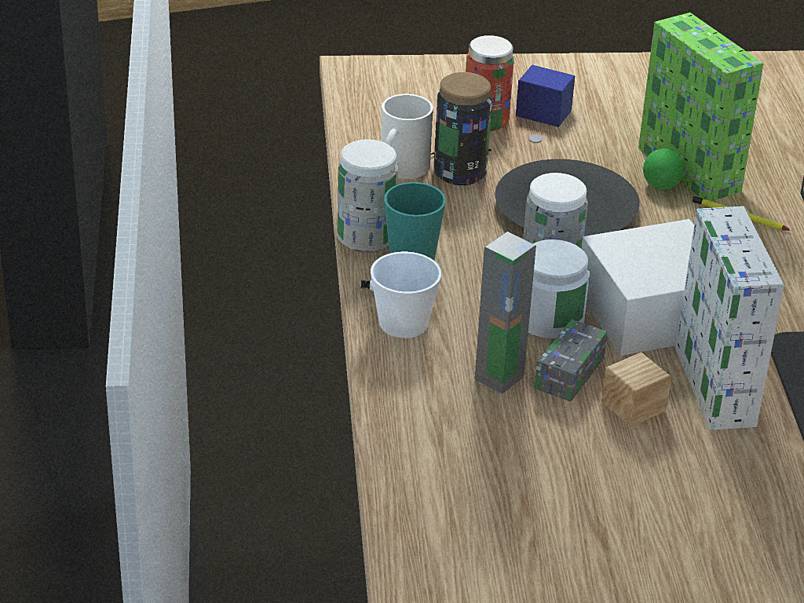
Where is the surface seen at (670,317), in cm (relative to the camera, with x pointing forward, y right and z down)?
(224.9, 32.6, 2.0)

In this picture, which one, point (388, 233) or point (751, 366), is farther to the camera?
point (388, 233)

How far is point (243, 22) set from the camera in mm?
4686

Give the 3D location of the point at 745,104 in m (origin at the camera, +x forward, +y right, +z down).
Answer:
(2.470, 0.458, -0.262)

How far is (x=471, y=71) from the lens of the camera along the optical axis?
262.1 centimetres

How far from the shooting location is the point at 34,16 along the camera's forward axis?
124.79 inches

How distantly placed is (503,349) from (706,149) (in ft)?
1.726

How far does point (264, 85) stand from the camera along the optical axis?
4435 mm

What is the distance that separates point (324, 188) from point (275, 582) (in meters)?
1.212

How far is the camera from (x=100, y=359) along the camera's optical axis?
11.738 ft

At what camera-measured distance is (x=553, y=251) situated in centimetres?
226.4

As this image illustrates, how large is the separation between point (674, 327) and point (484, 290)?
273 millimetres

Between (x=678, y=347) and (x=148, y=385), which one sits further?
(x=678, y=347)

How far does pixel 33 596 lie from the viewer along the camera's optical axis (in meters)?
3.072

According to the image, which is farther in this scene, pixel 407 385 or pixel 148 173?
pixel 407 385

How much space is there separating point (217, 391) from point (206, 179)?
0.739 meters

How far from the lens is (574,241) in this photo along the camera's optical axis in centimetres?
233.0
